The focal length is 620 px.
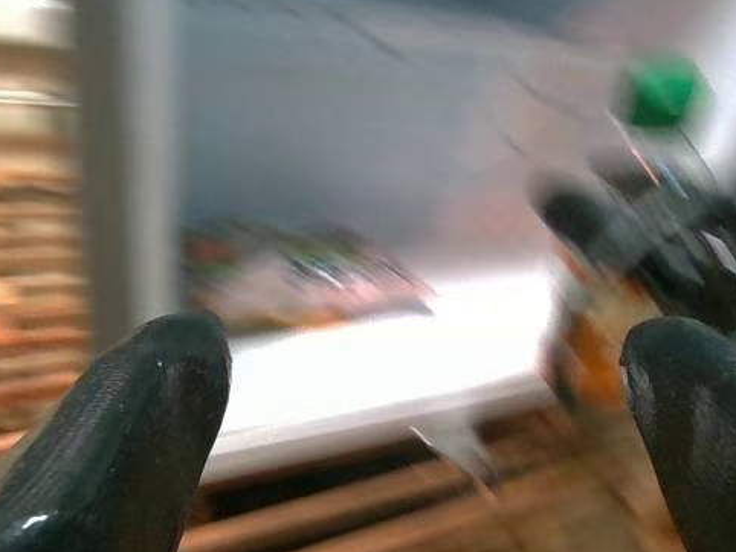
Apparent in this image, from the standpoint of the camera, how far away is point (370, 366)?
373 millimetres

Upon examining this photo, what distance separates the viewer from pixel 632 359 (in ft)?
0.321

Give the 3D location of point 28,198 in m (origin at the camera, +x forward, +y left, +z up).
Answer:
(0.576, 0.313, 0.071)

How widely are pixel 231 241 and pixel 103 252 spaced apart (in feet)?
0.607

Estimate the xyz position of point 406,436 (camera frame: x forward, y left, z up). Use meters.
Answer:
(0.357, -0.022, -0.093)

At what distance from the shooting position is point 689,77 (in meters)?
0.211

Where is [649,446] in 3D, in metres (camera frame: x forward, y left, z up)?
(0.093, -0.043, -0.026)

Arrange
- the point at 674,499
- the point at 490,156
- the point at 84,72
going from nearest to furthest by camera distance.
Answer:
the point at 674,499, the point at 84,72, the point at 490,156

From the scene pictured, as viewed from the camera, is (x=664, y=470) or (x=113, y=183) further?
(x=113, y=183)

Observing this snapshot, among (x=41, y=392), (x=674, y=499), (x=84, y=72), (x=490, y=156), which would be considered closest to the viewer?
(x=674, y=499)

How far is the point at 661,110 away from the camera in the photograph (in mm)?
209

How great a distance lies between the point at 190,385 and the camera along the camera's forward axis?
8.3 centimetres

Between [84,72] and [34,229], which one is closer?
[84,72]

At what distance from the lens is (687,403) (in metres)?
0.081

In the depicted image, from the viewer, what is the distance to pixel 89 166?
21.2 centimetres

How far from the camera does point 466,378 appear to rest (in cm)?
37.8

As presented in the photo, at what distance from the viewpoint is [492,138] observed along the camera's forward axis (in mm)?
510

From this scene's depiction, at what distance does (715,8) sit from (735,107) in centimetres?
6.4

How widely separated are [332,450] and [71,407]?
0.918 feet

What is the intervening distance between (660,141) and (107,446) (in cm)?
21.1

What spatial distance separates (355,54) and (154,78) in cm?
24.6

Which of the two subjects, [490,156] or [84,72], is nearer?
[84,72]

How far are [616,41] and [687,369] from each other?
426mm
